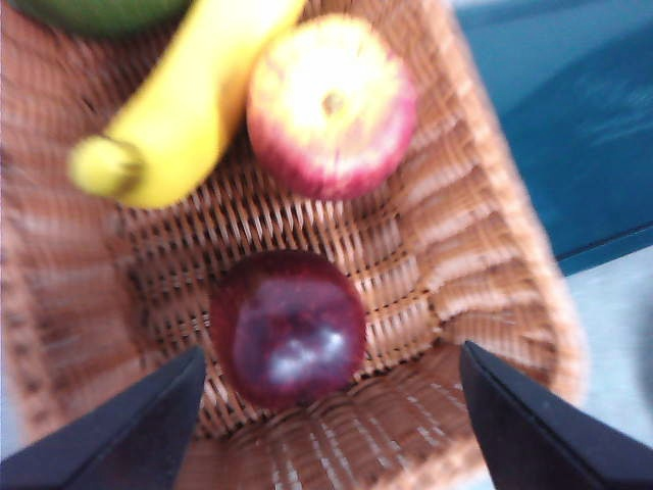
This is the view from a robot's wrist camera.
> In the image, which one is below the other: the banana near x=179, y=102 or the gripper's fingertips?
The gripper's fingertips appear below the banana near x=179, y=102 in the image.
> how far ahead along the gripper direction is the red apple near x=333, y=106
Around 7.7 cm to go.
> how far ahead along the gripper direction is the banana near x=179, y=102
Around 8.0 cm to go.
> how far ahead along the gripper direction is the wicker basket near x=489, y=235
Around 8.3 cm to go.
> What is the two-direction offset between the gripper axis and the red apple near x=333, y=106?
The gripper should go 0.1 cm left and 5.9 cm up.
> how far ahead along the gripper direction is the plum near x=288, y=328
Around 3.7 cm to go.
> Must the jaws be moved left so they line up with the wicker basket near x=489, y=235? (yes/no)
no
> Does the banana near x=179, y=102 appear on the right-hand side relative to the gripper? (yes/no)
no
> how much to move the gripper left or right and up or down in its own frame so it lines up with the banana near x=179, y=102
To line the gripper up with the banana near x=179, y=102 in its own frame, it should move 6.0 cm left and 6.0 cm up.
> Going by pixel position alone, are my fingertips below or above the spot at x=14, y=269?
The fingertips appear below the spot at x=14, y=269 in the photo.
